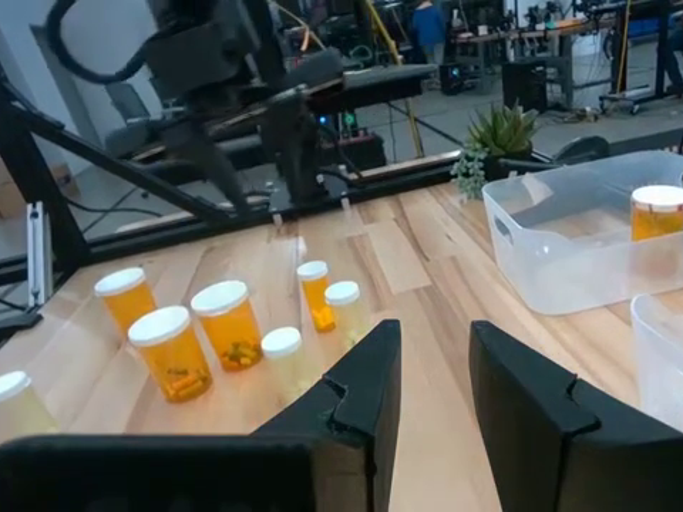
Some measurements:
how much do i slide the jaws over and up or down so they're lined up on the round white cap @ column 12, row 383
[a] 275 mm right and 135 mm down
[b] 275 mm right and 135 mm up
[c] 275 mm left and 135 mm up
[d] 275 mm left and 135 mm down

[d]

